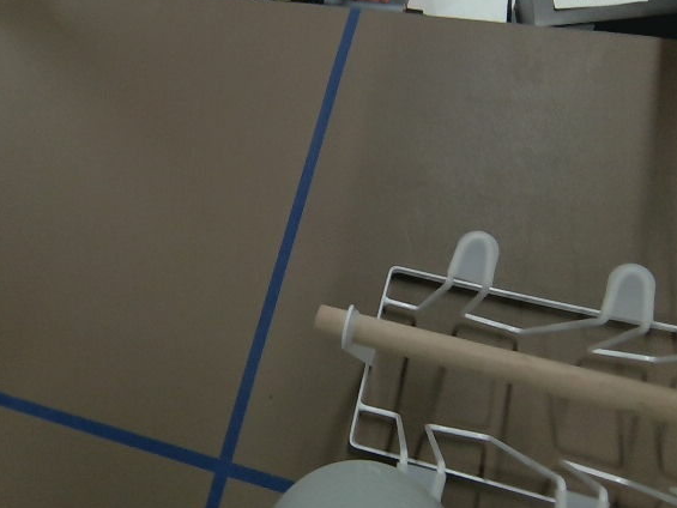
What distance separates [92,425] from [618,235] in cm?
41.9

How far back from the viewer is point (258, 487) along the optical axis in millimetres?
396

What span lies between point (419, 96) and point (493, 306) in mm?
182

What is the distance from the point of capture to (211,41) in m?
0.50

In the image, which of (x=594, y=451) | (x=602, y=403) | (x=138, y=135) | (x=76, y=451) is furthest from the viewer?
(x=138, y=135)

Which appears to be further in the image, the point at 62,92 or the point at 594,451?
the point at 62,92

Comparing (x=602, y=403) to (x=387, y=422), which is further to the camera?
(x=387, y=422)

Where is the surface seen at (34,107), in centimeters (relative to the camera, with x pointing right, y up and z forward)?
(-28.7, 13.8, 51.0)

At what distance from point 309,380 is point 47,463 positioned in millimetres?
213

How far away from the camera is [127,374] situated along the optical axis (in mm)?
431

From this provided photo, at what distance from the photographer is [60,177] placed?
486 mm

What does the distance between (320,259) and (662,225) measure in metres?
0.25

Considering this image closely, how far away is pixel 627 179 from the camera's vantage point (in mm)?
417

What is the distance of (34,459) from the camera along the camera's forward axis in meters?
0.42

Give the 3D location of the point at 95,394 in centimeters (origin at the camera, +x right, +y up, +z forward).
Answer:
(-19.0, -11.0, 43.0)

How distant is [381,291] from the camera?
0.42 metres

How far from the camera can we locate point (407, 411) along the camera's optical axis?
0.39m

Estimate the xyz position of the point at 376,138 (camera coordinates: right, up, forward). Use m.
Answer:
(0.031, 0.095, 0.453)

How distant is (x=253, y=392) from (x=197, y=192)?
0.17 meters

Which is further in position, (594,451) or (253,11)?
(253,11)

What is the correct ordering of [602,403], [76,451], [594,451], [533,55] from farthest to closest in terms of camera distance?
[533,55] → [76,451] → [594,451] → [602,403]

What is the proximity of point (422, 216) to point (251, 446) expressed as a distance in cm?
21.4

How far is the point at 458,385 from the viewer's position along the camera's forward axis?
39.3 cm
